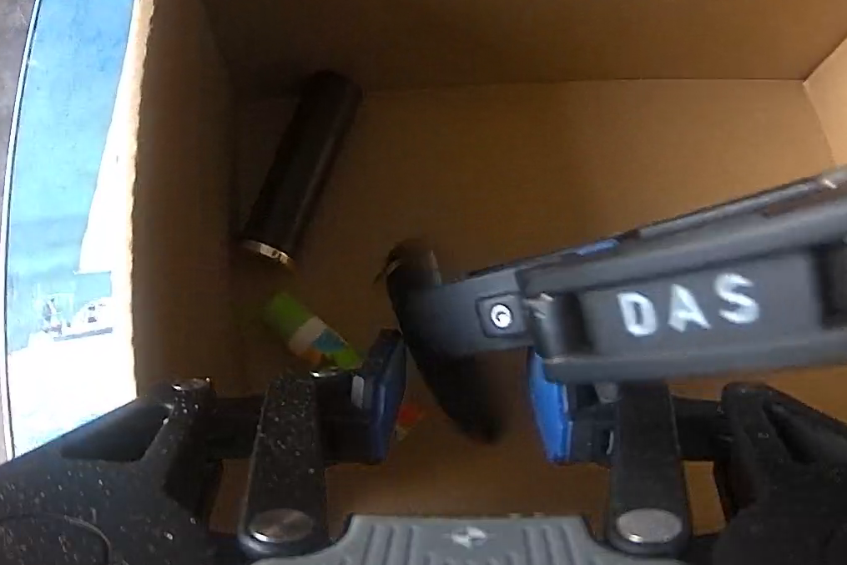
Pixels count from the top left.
[request] Judging by the image, how wide do you think the black cylinder at (x=329, y=98) is? Answer in centimetres. Format: JSON
[reply] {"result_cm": 2.2}
[request] dist the cardboard box at (x=575, y=64) to the black cylinder at (x=329, y=98)? Answer in centimetres. Format: JSON
[reply] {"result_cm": 11.3}
